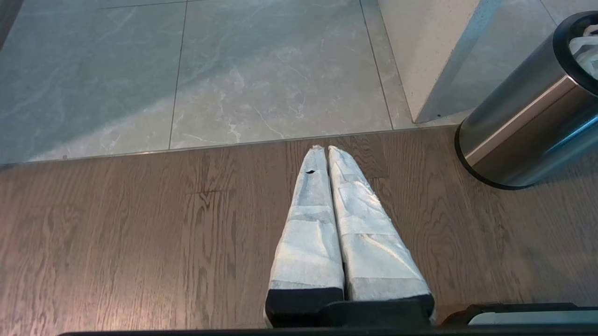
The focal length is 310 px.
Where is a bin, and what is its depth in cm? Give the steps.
Location: (530, 129)
Edges: (513, 71), (590, 148)
Size in the image = sqrt((590 - 513)**2 + (148 - 71)**2) = 109 px
Physical size ~ 20.1 cm
Distance from the camera = focal length * physical size / size in the image = 310 * 20.1 / 109 = 57.2 cm
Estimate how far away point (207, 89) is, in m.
0.899
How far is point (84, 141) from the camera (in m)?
0.833
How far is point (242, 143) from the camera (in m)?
0.817
